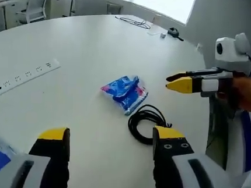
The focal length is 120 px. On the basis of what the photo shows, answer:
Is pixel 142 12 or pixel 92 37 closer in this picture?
pixel 92 37

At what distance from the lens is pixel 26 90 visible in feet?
0.876

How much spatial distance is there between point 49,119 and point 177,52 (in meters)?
0.934

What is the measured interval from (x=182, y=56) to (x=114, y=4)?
1.997 meters

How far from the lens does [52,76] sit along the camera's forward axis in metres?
0.339

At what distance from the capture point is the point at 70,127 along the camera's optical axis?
258mm

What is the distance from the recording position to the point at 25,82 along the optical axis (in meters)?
0.281

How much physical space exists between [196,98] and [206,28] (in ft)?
5.922

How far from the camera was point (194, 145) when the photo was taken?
0.320m

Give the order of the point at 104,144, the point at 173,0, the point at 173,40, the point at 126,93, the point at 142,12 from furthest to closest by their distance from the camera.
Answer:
the point at 142,12, the point at 173,0, the point at 173,40, the point at 126,93, the point at 104,144

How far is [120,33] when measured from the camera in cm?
79.2

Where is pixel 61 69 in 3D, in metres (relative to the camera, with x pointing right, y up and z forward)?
(-0.217, 0.079, 0.373)

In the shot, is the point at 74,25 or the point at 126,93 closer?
the point at 126,93

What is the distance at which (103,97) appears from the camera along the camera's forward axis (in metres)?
0.355

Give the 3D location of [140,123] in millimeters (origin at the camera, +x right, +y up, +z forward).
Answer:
(41, -80, 330)

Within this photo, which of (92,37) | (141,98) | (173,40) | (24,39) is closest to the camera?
(141,98)

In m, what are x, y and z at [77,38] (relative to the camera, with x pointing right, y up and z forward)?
(-0.253, 0.293, 0.566)

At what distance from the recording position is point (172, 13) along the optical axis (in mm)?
1736

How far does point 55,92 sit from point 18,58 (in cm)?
25.3

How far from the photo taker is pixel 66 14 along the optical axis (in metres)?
2.578

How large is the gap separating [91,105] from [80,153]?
0.137 metres

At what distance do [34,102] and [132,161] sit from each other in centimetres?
28.2

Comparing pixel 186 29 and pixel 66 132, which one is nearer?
pixel 66 132
